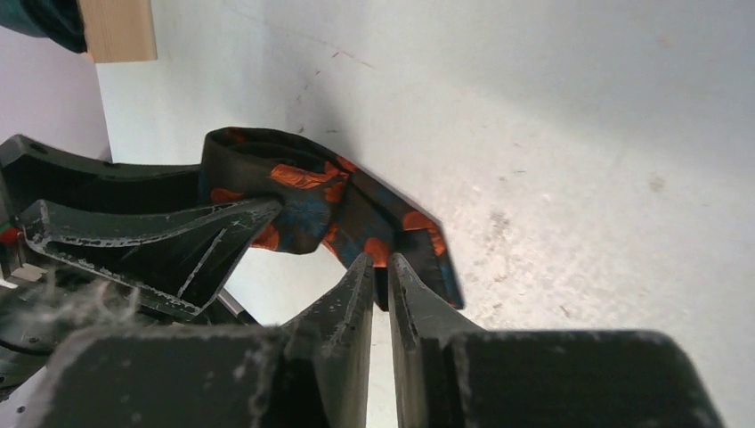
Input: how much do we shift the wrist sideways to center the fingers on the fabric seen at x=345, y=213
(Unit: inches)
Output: left: 0.9
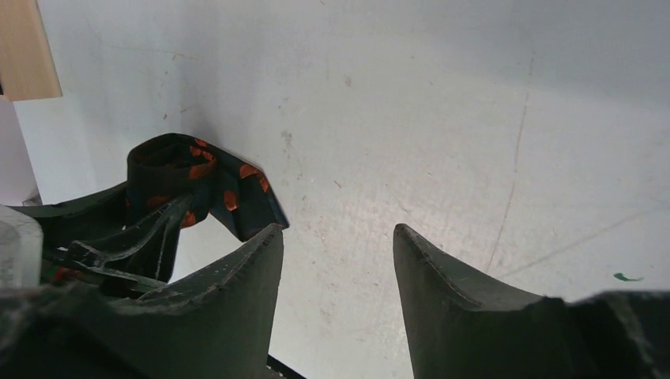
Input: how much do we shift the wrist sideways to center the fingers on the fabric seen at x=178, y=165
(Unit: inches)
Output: left: 5.4
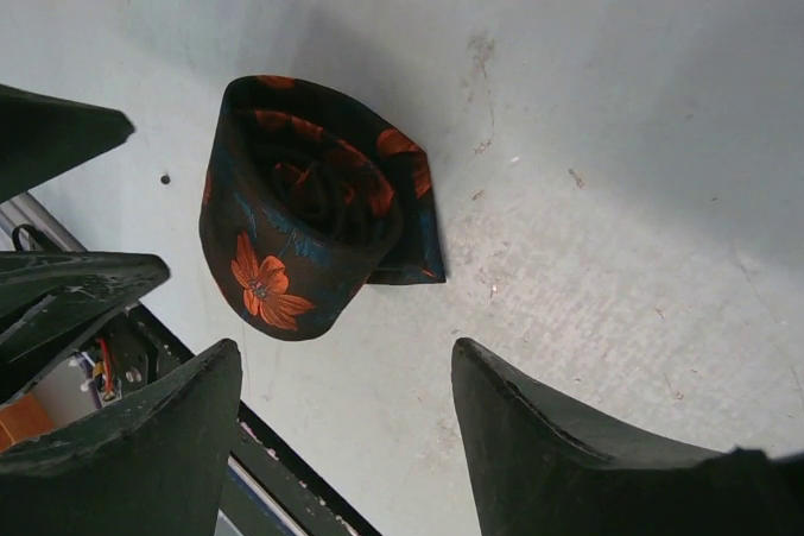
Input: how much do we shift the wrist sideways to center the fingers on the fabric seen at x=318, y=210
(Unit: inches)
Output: left: 0.4
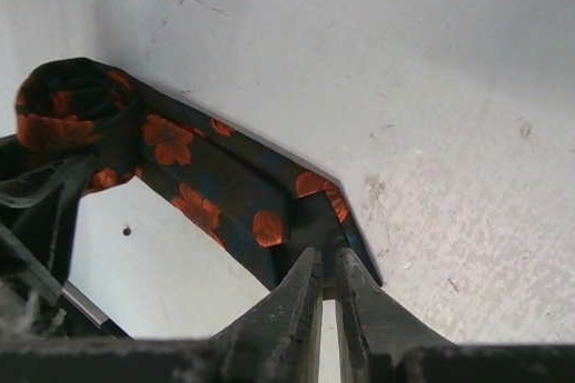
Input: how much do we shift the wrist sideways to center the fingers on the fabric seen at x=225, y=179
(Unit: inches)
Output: left: 2.2
